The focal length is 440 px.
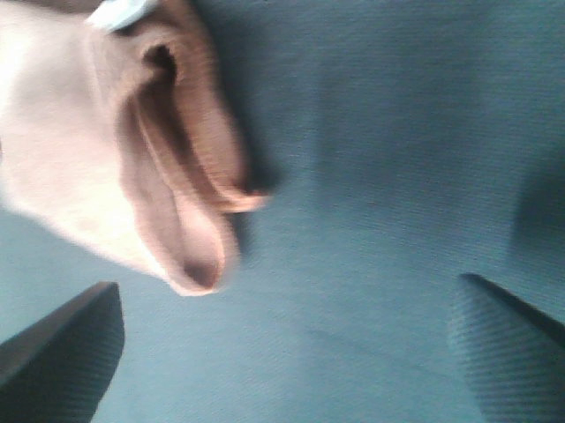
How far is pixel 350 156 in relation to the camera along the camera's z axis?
0.564 ft

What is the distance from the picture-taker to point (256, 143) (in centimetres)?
19.1

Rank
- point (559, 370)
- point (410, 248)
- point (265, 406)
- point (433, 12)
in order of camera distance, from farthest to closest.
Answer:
point (265, 406), point (410, 248), point (433, 12), point (559, 370)

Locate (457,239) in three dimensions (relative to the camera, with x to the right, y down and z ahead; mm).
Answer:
(63, 15, 160)

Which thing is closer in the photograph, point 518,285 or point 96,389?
point 96,389

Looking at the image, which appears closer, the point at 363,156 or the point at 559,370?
the point at 559,370

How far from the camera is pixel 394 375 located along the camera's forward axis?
192 mm

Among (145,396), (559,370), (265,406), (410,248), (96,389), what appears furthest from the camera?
(145,396)

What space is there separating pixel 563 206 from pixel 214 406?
0.221m

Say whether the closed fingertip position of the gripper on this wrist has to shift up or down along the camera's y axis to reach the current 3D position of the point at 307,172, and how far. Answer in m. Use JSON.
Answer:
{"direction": "up", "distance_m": 0.041}

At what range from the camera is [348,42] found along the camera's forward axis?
16.0 cm

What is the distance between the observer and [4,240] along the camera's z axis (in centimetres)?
35.8

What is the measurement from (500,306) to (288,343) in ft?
0.463

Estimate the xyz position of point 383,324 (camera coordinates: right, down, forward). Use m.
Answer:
(0.043, 0.054, 0.188)

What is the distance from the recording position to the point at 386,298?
0.183 meters

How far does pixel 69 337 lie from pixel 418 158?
0.121 metres

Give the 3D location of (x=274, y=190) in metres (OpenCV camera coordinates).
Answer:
(-0.003, -0.002, 0.195)

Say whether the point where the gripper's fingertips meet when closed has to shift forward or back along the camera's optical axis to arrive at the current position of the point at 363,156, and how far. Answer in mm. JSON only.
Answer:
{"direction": "forward", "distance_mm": 49}

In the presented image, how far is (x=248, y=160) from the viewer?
194mm

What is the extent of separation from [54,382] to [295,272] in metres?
0.129

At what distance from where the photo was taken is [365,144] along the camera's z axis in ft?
0.549

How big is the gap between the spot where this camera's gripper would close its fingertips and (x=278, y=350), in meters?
0.116

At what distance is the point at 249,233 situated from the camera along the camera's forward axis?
0.213 metres

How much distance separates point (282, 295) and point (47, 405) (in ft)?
0.451

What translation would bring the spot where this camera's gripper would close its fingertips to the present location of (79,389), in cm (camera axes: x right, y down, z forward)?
(-4.4, 1.1, -2.4)

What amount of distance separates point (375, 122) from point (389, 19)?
0.035 metres

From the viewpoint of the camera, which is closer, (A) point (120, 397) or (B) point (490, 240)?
(B) point (490, 240)
